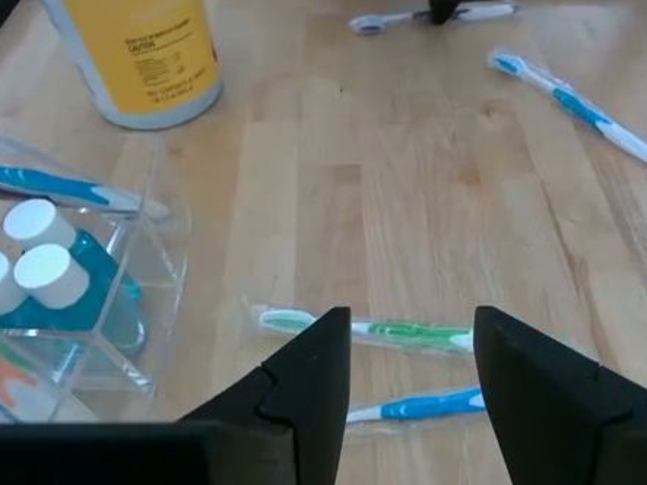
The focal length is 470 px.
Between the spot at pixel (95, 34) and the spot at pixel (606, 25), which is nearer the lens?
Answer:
The spot at pixel (95, 34).
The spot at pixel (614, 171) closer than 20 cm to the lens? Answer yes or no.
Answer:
No.
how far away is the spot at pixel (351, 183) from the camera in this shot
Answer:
35.6 cm.
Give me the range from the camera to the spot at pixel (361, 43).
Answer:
45.6 cm.
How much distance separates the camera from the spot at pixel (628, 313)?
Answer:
28.4 cm.
